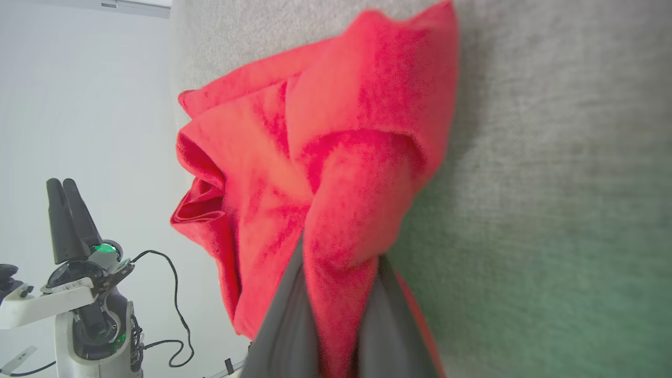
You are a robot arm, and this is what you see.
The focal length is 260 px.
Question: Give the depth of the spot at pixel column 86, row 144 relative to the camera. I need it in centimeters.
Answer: 64.6 cm

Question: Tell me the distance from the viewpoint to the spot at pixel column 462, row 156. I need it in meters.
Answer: 0.084 m

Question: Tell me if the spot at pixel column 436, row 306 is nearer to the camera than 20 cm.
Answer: Yes

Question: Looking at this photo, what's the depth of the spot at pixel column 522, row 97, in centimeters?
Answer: 6.9 cm

